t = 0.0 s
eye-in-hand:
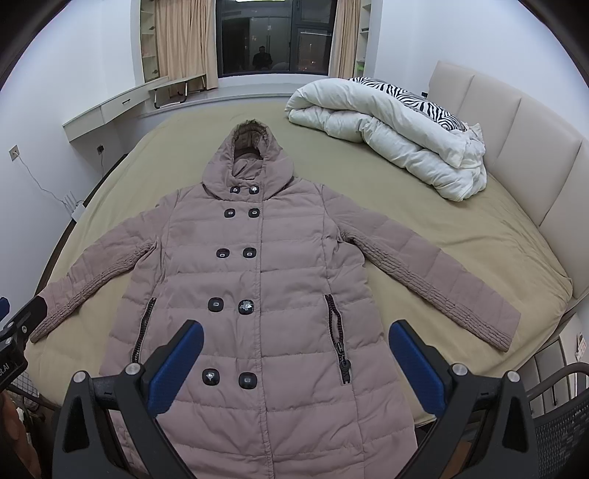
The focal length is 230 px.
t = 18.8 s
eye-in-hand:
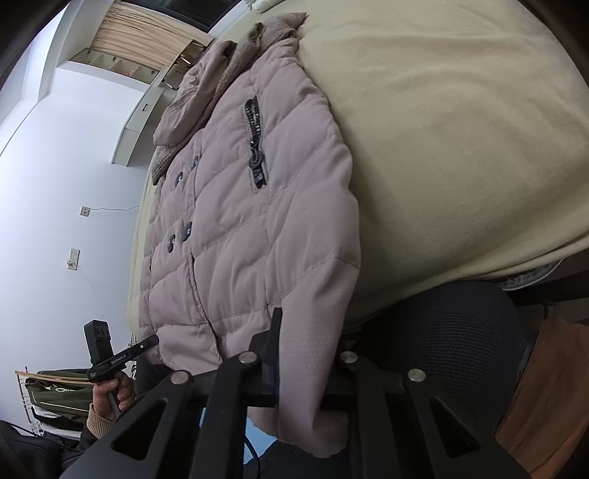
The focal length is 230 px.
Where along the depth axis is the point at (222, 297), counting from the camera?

~7.6 inches.

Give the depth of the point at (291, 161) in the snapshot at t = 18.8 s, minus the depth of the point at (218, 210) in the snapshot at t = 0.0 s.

-16.4 inches.

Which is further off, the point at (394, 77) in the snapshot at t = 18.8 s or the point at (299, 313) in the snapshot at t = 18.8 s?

The point at (394, 77) in the snapshot at t = 18.8 s.

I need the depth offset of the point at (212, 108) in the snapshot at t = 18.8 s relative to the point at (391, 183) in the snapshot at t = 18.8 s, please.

~7.9 inches.

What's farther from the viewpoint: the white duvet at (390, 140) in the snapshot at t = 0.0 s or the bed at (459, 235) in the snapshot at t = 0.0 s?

The white duvet.

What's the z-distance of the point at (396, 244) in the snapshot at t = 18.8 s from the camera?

~5.1 inches.

